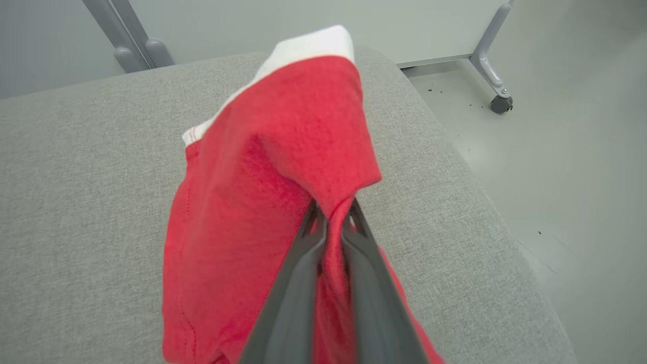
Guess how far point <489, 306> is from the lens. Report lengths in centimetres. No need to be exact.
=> Estimated at 18 cm.
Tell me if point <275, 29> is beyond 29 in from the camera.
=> no
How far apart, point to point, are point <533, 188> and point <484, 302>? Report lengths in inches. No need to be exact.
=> Estimated: 24 in.
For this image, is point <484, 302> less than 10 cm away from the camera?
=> no
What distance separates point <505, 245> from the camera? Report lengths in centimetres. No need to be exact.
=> The camera is 20 cm from point <505, 245>.
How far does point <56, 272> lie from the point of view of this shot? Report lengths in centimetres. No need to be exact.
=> Somewhere near 17 cm.
